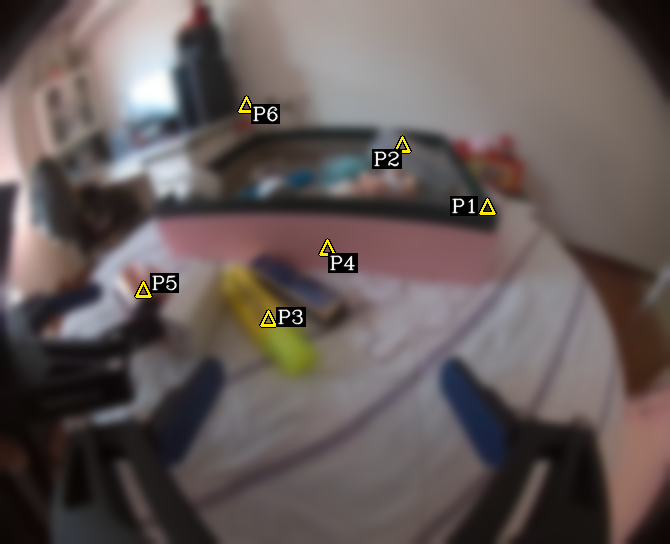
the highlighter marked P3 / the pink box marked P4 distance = 6.5 centimetres.
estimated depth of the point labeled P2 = 21.2 centimetres.
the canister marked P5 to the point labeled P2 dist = 24.6 centimetres.
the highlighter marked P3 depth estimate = 14.8 centimetres.
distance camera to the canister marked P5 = 13.5 centimetres.
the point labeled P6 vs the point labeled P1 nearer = The point labeled P1.
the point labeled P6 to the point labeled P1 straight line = 147.5 centimetres.
